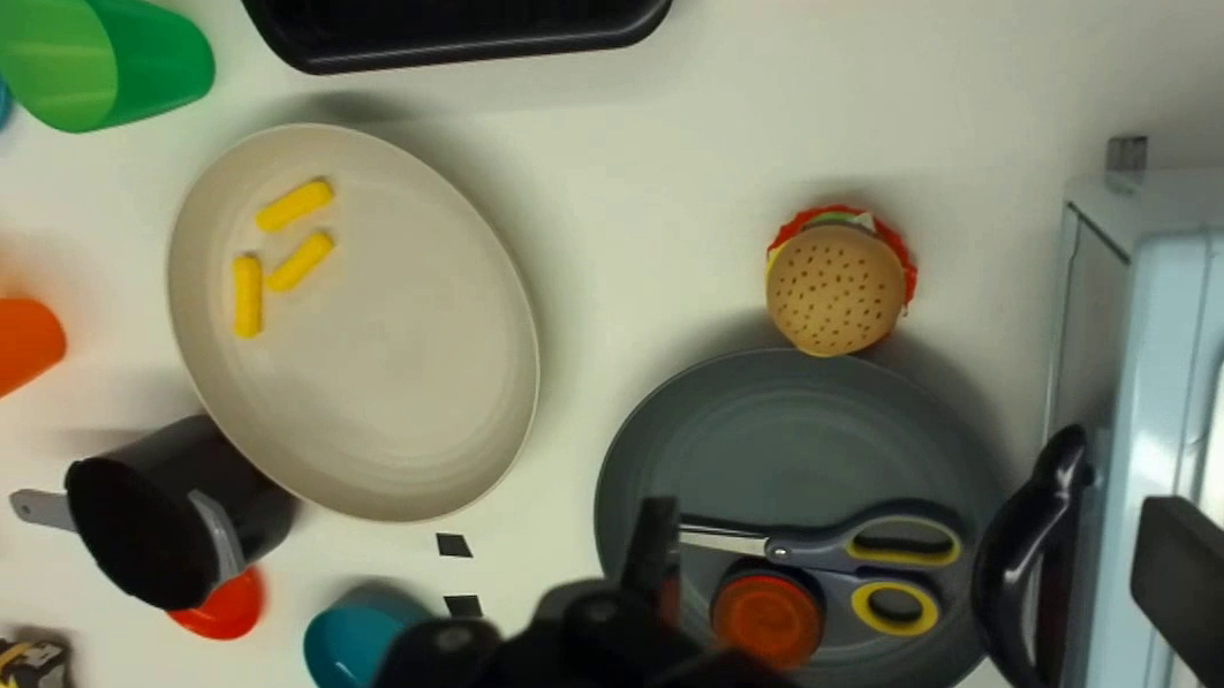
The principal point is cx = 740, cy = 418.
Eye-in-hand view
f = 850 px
> Using a camera-centered coordinate system with x right, y down, z forward, where is the green cup, in centimeters?
(-32.2, -18.2, 42.8)
> Express the location of the red disc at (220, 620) relative to the camera as a 3D vector in centimeters, with the axes being x right, y down, z forward.
(-40.0, 15.7, 65.2)
